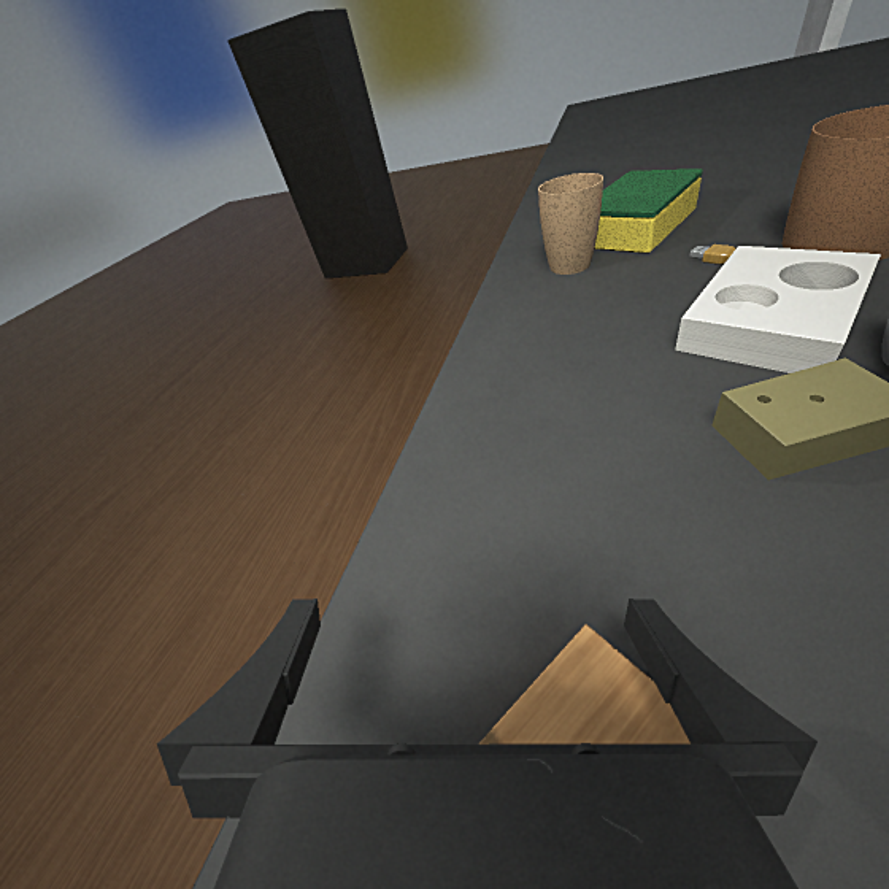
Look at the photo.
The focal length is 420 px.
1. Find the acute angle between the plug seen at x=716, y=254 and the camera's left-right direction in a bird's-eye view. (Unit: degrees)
49 degrees
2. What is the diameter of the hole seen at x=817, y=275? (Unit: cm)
4 cm
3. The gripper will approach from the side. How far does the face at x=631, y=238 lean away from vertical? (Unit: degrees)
0 degrees
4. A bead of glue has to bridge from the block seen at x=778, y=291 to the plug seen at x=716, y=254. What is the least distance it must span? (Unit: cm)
2 cm
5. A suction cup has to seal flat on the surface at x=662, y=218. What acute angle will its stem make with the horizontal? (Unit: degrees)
2 degrees
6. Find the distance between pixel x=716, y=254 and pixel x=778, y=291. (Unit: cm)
10 cm
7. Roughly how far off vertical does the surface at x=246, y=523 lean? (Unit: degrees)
90 degrees
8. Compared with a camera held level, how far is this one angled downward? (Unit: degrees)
43 degrees
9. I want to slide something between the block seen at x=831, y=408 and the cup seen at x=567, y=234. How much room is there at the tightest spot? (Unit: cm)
21 cm
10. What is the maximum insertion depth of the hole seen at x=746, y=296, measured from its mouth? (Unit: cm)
1 cm
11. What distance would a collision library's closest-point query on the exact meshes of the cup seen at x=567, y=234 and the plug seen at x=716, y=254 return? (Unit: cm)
8 cm
